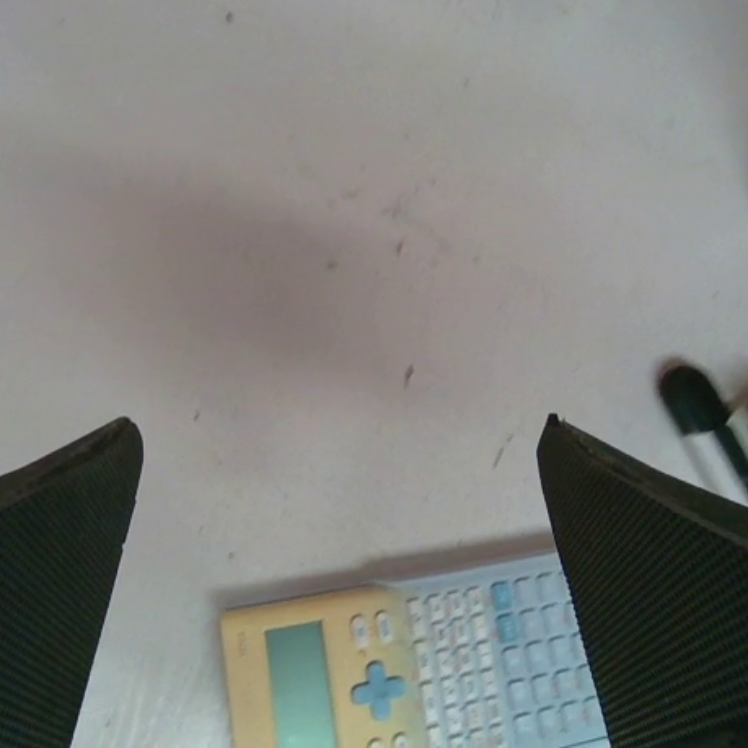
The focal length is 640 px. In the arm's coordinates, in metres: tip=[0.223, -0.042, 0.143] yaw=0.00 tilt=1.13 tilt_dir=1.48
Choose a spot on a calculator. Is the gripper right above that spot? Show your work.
Calculator: pixel (455, 659)
Going straight down, the gripper lands at: (280, 470)
Error right in the picture ≈ 0.072 m
Error up in the picture ≈ -0.076 m
Picture right, in the arm's axes = (cos(yaw), sin(yaw)) = (cos(0.00), sin(0.00)) = (1.000, 0.000)
Picture up, in the arm's axes = (-sin(yaw), cos(yaw)) = (0.000, 1.000)
Move = error right × picture right + error up × picture up = 0.072 × (1.000, 0.000) + (-0.076) × (0.000, 1.000) = (0.072, -0.076) m
Target = tip + move = (0.223, -0.042) + (0.072, -0.076) = (0.295, -0.118) m
Length of the move = √(0.072² + (-0.076)²) = 0.105 m
Lined up (within 0.02 m)? 0.105 ≥ 0.02, so no
